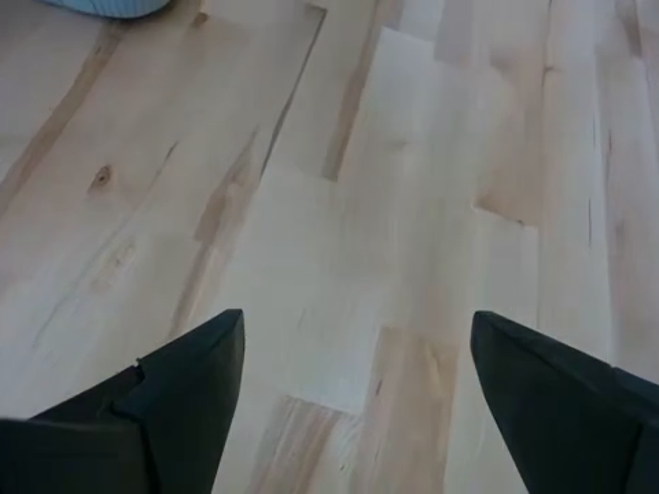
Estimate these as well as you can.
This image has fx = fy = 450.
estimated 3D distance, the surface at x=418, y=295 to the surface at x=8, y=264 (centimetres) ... 21.7
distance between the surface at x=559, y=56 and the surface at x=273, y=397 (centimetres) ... 36.4
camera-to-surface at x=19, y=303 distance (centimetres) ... 21.3
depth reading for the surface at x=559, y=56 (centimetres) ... 38.1
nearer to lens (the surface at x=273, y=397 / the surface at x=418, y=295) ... surface at x=273, y=397
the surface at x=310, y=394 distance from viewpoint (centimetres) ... 21.8
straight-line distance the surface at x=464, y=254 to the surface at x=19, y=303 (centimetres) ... 24.2
